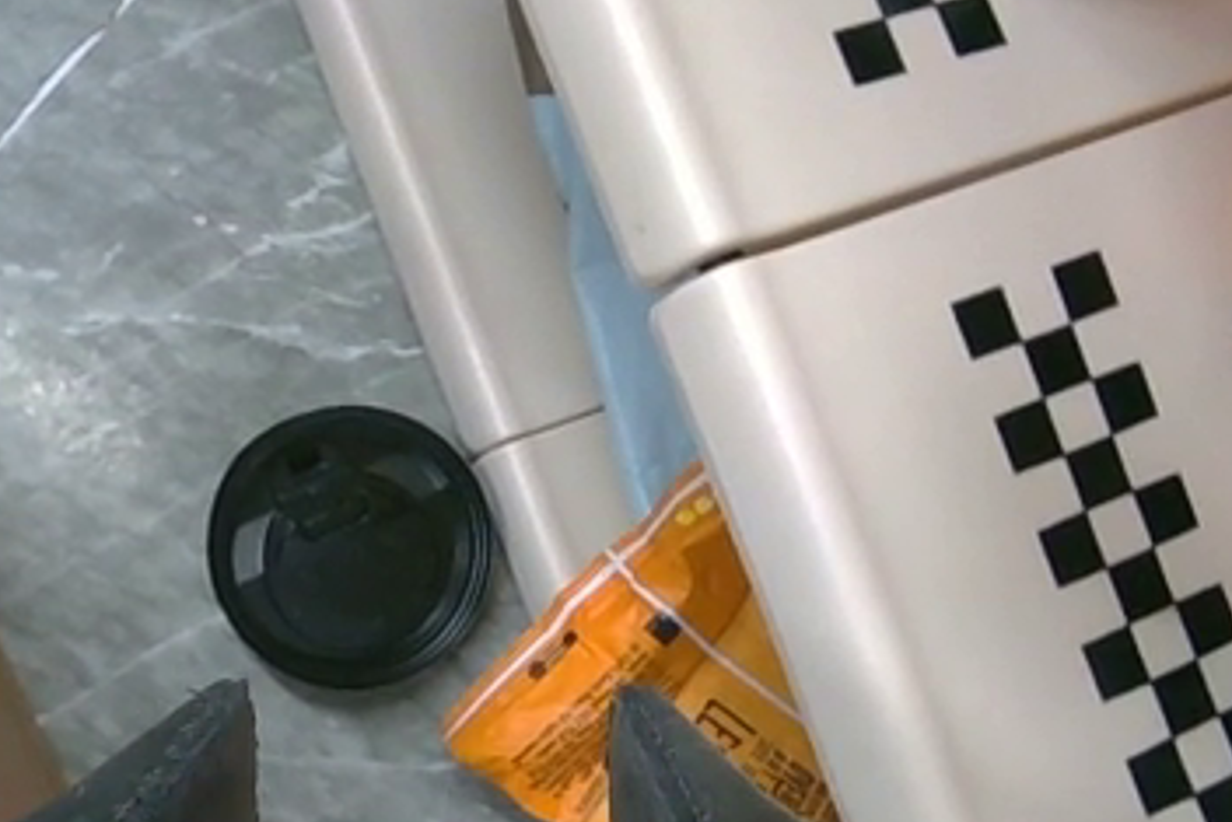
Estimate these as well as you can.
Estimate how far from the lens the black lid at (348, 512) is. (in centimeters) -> I'd estimate 45.4 centimeters.
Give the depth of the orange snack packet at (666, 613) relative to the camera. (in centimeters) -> Somewhere near 41.9 centimeters.
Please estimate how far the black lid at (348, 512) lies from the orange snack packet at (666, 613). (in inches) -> About 4.4 inches.
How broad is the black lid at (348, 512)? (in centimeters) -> I'd estimate 9.3 centimeters.
